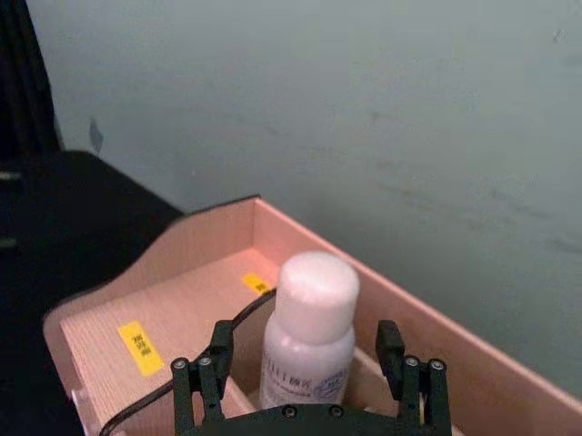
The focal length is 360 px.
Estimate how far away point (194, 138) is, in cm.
49.6
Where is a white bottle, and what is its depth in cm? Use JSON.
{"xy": [310, 340], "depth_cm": 15.2}
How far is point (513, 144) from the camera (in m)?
0.24
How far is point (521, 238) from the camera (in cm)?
25.9
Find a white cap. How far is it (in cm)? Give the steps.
Position in the image: (318, 288)
Endpoints: (309, 342), (324, 252)
Size in the image = sqrt((324 - 309)^2 + (342 - 252)^2) = 91 px
Real size: about 4.0 cm
Distance from the camera = focal length * real size / size in the image = 360 * 4.0 / 91 = 15.8 cm
